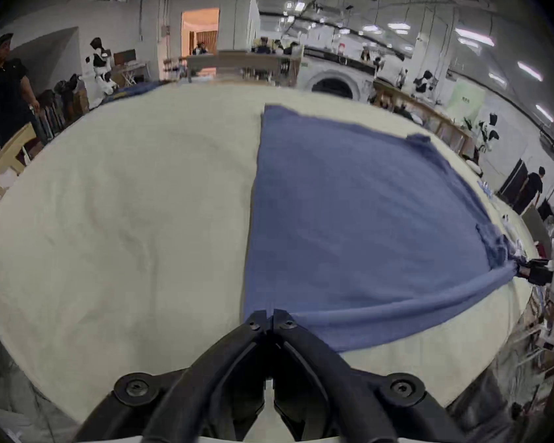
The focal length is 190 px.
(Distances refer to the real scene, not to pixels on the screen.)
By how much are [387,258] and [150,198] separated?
0.27 m

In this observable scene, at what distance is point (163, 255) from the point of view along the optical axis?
0.466 ft

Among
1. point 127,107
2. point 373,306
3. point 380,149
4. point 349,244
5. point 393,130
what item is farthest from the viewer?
point 393,130

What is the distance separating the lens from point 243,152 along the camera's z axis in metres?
0.26

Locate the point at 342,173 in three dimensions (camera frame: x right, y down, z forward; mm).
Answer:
(94, -69, 253)

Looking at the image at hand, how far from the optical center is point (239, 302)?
0.427ft

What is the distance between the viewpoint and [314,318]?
0.391ft

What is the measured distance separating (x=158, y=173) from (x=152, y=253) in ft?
0.40

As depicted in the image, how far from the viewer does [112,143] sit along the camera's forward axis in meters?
0.25

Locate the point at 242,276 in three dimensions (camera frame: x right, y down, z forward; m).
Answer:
(-0.027, 0.044, 0.144)

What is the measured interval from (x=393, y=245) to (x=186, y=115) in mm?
464

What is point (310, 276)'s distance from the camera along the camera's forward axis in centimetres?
15.1

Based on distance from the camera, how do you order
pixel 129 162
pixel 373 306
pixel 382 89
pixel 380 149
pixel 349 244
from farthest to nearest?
1. pixel 382 89
2. pixel 380 149
3. pixel 129 162
4. pixel 349 244
5. pixel 373 306

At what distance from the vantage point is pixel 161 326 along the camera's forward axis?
0.347ft

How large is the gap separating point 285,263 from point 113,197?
220mm

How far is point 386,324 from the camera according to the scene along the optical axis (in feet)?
0.43

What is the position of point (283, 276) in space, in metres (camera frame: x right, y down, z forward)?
(0.005, 0.044, 0.148)

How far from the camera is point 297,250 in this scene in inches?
6.50

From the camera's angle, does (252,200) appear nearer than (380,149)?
Yes

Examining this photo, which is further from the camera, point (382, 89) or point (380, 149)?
point (382, 89)

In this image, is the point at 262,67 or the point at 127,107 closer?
the point at 127,107

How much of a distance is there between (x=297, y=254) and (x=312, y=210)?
0.188 feet
